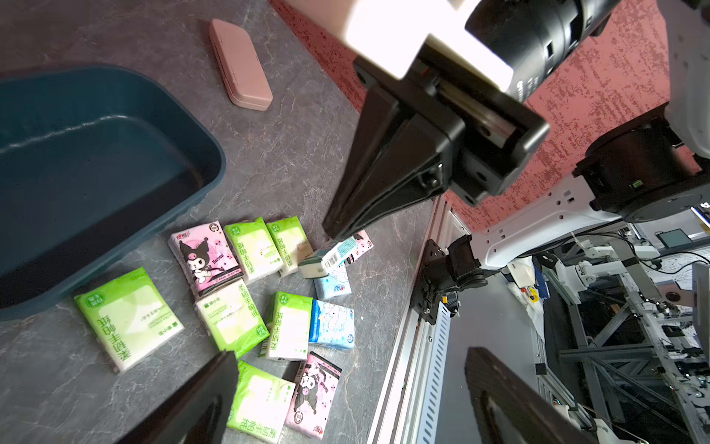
### If the next step is grabbing the pink cartoon packet near (200, 248), which way, left or right in the camera image, should the gripper head?
(a) right
(b) left
b

### With image rows numbered from the top starting at zero, is the row number of the green packet near (129, 315) smaller than that of the pink cartoon packet near (200, 248)?
(a) no
(b) yes
a

